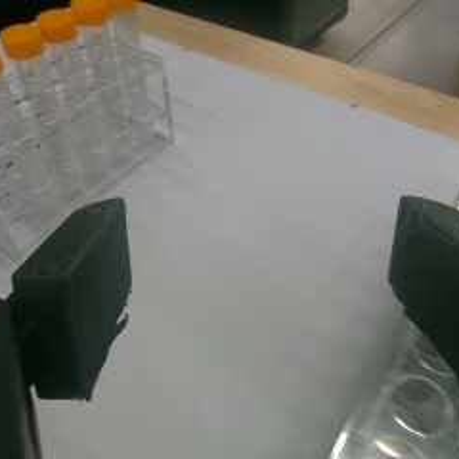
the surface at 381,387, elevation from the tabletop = 2.4 centimeters.
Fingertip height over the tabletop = 12.7 centimeters.
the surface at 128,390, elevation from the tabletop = 0.0 centimeters.
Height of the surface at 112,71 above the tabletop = 7.5 centimeters.
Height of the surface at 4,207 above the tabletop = 3.7 centimeters.
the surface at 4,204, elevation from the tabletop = 3.9 centimeters.
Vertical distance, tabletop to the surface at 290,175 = 0.0 centimeters.
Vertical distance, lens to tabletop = 21.6 centimeters.
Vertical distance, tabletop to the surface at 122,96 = 5.9 centimeters.
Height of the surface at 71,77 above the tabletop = 8.6 centimeters.
